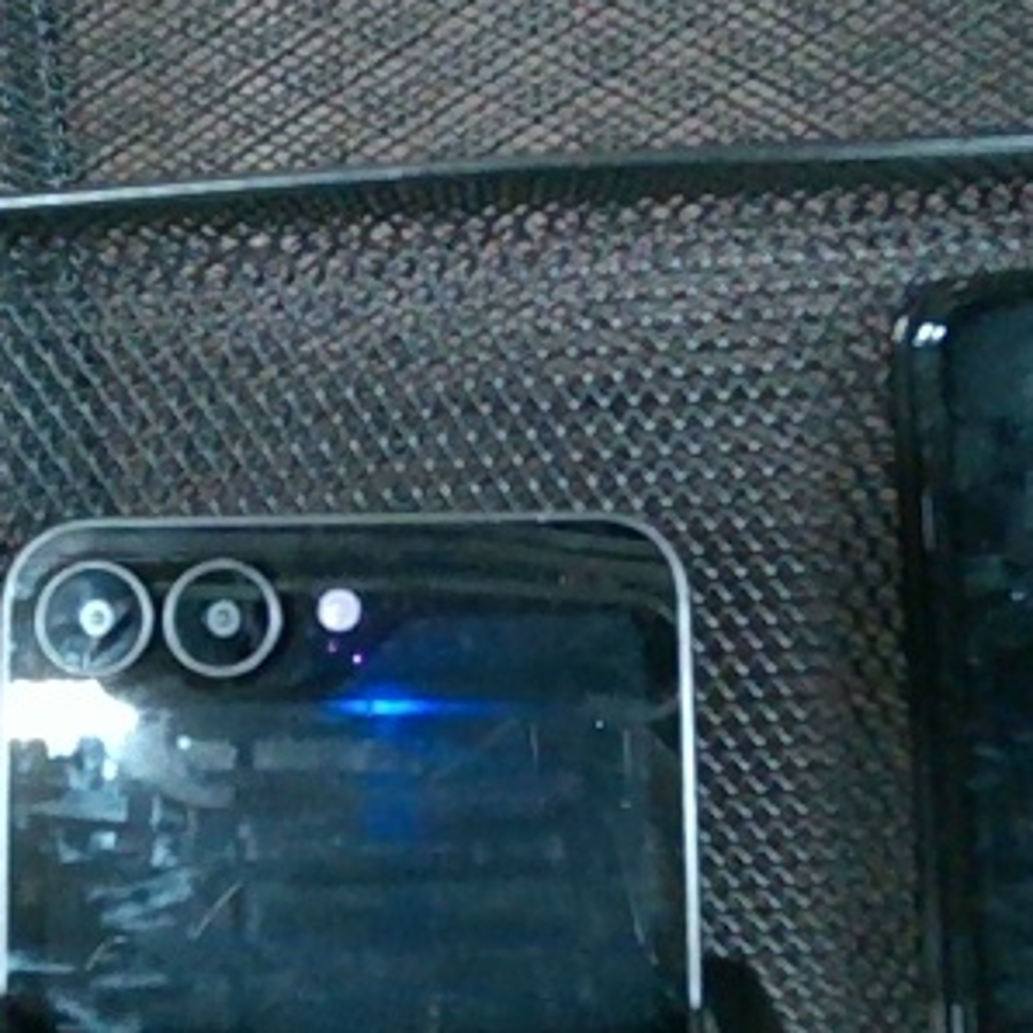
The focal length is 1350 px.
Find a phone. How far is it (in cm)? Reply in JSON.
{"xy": [348, 799], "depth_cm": 13.1}
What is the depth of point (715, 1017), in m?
0.135
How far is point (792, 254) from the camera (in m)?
0.146
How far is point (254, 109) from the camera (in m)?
0.267
